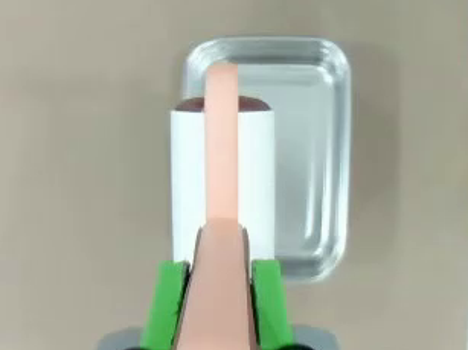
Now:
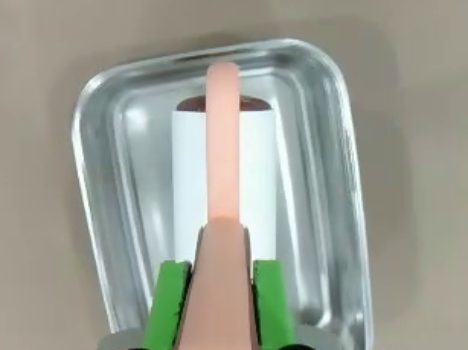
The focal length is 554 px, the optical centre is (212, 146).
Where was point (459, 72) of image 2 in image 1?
[444, 93]
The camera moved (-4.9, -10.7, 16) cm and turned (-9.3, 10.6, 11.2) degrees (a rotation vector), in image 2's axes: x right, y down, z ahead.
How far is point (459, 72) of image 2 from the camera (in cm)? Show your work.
Match in image 1: (444, 93)
Lens distortion: too large to triangulate
Estimated depth ≈ 30.2 cm
